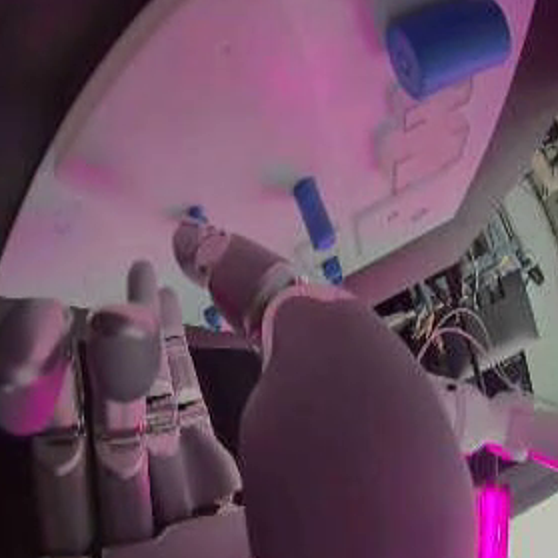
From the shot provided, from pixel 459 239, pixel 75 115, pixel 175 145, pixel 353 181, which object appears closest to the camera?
pixel 75 115

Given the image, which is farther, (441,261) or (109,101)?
(441,261)

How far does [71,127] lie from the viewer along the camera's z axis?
9.0 centimetres

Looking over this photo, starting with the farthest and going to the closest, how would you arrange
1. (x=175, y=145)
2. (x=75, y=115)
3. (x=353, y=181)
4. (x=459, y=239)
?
(x=459, y=239), (x=353, y=181), (x=175, y=145), (x=75, y=115)

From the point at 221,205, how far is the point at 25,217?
0.122 metres

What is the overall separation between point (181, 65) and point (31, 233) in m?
0.110

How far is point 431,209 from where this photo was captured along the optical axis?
0.319m

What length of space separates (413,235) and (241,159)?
0.310 metres

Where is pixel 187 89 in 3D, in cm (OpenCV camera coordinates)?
(-3.8, -7.0, 10.8)

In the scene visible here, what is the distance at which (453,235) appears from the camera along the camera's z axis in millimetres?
489

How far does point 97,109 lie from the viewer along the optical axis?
0.092 metres

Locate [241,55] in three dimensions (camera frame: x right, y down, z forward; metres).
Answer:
(-0.013, -0.080, 0.106)

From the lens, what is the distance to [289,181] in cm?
19.1

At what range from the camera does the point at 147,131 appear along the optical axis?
11.3 cm

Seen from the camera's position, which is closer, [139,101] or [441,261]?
[139,101]

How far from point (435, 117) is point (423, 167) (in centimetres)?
6.0

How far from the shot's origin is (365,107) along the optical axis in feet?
0.518

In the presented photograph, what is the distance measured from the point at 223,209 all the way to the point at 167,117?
0.256 ft

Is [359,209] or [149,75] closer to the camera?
[149,75]

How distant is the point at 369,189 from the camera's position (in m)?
0.236

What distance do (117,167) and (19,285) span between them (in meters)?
0.105

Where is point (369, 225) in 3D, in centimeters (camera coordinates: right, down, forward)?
(9.8, -4.9, 29.1)

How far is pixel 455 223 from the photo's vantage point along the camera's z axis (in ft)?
1.410
